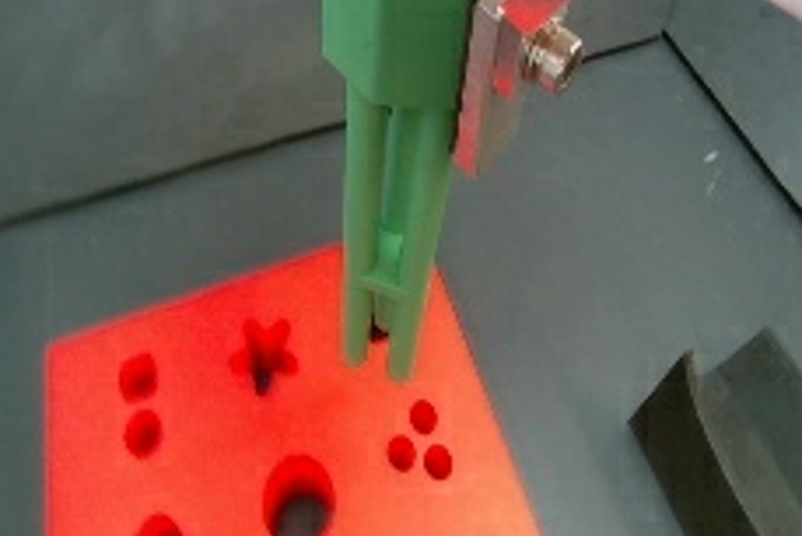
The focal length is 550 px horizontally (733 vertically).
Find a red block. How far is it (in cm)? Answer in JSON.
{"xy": [194, 425], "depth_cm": 29.3}
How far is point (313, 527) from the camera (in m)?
0.309
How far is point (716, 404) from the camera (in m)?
0.373
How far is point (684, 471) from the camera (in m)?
0.326
